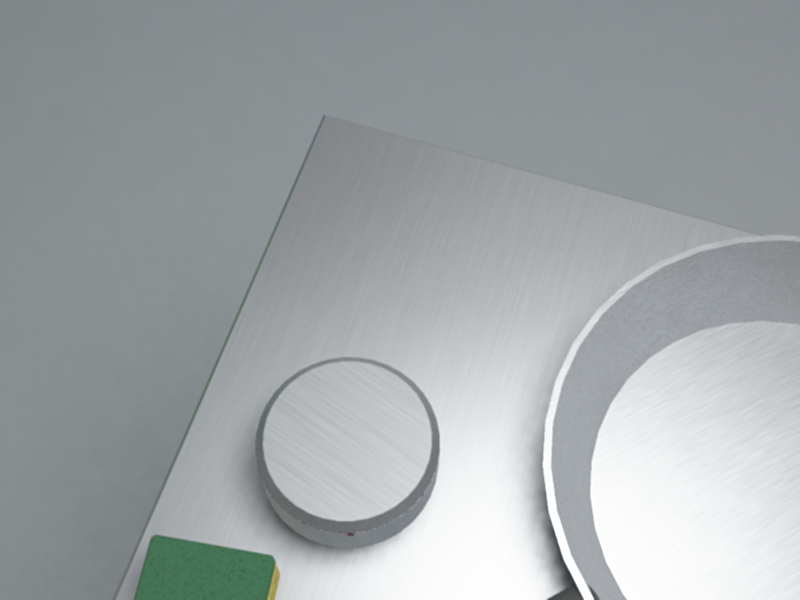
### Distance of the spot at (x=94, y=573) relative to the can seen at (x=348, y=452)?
~0.72 m

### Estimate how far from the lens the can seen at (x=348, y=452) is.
~0.54 m

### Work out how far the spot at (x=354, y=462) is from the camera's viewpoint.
~0.53 m

